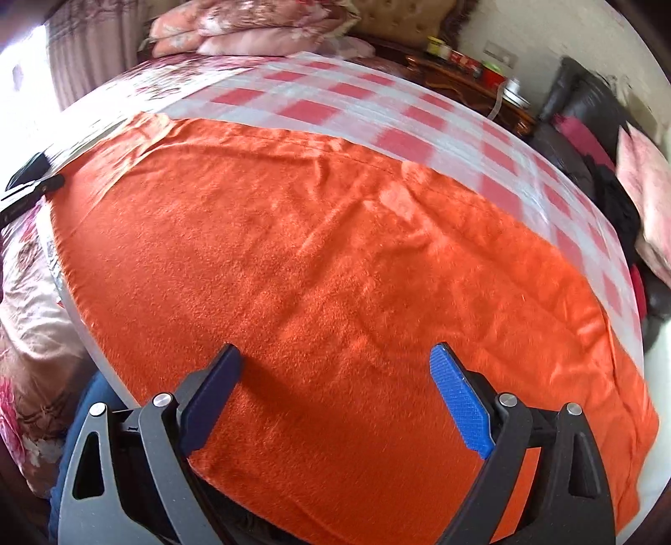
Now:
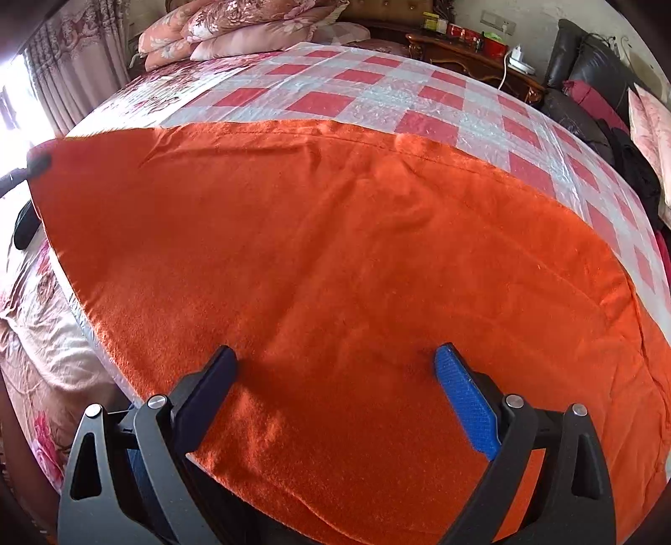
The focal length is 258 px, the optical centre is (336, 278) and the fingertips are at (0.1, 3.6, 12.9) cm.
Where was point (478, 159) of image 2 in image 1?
[476, 194]
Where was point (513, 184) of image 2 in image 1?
[506, 220]
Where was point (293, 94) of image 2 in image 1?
[287, 100]
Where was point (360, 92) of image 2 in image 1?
[356, 108]
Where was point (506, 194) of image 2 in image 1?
[500, 229]
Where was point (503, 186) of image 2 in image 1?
[498, 221]
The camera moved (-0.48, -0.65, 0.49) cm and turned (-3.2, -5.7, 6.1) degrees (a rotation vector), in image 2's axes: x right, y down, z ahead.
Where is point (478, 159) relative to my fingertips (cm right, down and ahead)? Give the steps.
Match in image 1: (476, 194)
Lens distortion: too large to triangulate
Depth ≈ 14.9 cm
Right of the camera ≈ 10.0 cm
Down from the camera ≈ -8.4 cm
From the fingertips = (right, down, depth) - fingertips = (10.0, -8.4, 14.9) - (0.1, 3.6, 12.9) = (9.9, -12.0, 2.0) cm
Between the fingers? no
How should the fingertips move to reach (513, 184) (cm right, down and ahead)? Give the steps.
Match in image 1: (506, 220)
Lens distortion: too large to triangulate
Depth ≈ 13.5 cm
Right of the camera ≈ 11.9 cm
Down from the camera ≈ -6.3 cm
From the fingertips = (right, down, depth) - fingertips = (11.9, -6.3, 13.5) - (0.1, 3.6, 12.9) = (11.8, -9.9, 0.6) cm
Between the fingers? no
